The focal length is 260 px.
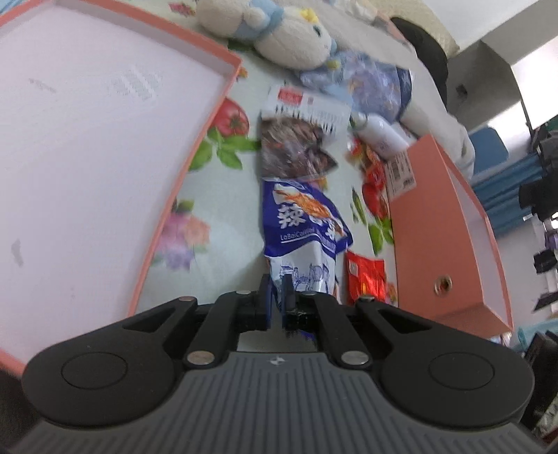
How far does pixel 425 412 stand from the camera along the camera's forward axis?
0.036m

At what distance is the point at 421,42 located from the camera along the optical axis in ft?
2.954

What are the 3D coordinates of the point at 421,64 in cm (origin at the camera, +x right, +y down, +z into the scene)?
(55.3, -59.9, 76.9)

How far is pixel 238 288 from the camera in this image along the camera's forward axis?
189 mm

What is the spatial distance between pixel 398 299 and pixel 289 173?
220 millimetres

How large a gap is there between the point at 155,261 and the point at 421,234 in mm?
321

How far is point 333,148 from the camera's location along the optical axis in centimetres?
36.1

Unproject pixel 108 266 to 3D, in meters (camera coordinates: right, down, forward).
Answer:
(-0.107, 0.030, 0.137)

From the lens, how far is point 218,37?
1.040 ft

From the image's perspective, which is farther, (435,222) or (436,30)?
(436,30)

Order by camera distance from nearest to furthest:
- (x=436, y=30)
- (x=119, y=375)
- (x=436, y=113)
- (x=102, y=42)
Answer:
(x=119, y=375) → (x=102, y=42) → (x=436, y=113) → (x=436, y=30)

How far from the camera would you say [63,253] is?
12.0cm

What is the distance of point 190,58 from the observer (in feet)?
0.846

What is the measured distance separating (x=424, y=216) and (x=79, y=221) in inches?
15.26

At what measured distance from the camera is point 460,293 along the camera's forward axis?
0.232 m

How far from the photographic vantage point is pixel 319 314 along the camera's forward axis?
8.8 centimetres

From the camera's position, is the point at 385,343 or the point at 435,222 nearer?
the point at 385,343

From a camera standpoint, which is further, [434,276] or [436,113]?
[436,113]

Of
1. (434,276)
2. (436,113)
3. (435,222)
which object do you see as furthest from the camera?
(436,113)

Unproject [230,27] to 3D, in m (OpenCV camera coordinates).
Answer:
(-0.066, -0.263, 0.283)

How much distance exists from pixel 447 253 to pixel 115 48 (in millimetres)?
455

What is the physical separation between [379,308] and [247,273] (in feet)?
0.416

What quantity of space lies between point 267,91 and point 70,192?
0.279 meters
